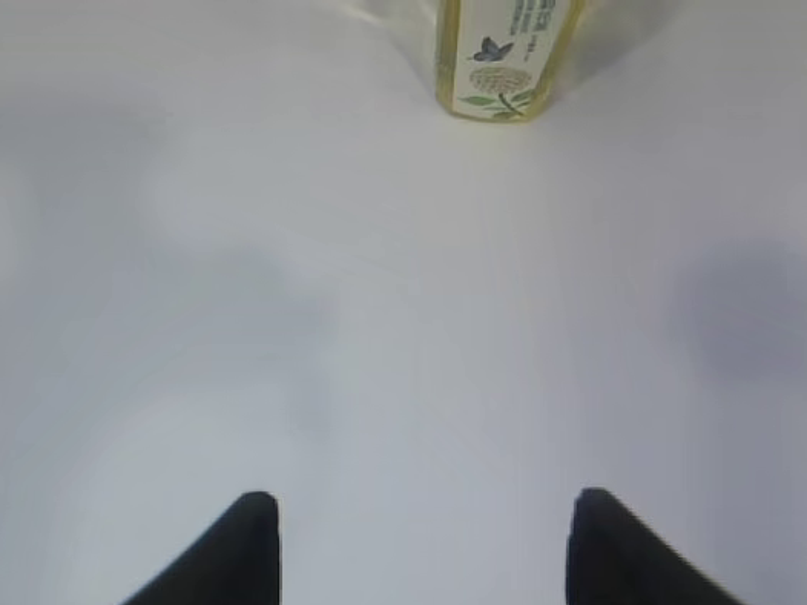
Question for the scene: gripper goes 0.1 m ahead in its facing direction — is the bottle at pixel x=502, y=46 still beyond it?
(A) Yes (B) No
A

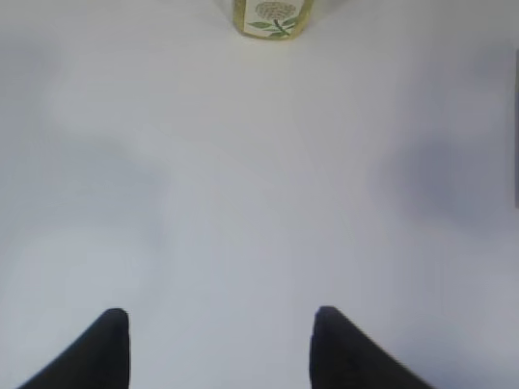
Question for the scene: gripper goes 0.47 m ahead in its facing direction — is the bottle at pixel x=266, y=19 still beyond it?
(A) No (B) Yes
A

